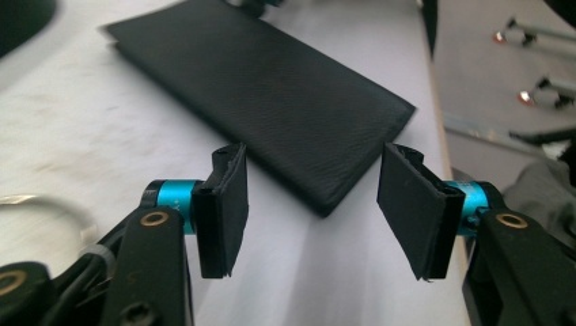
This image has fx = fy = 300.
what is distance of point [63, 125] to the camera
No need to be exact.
Estimated at 16 cm.
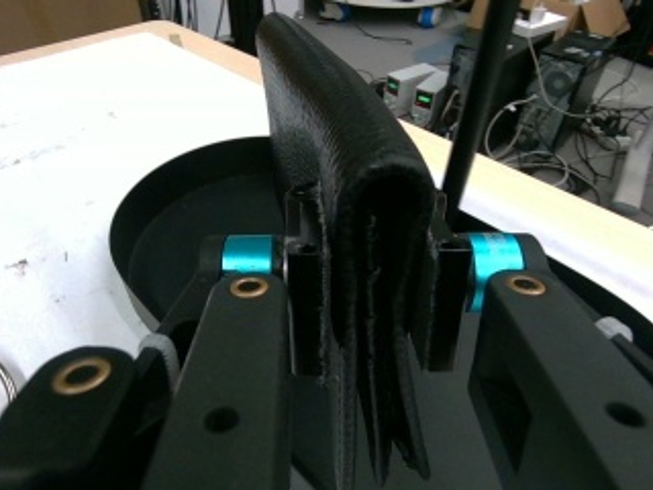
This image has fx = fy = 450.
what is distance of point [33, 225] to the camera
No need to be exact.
Estimated at 27 cm.
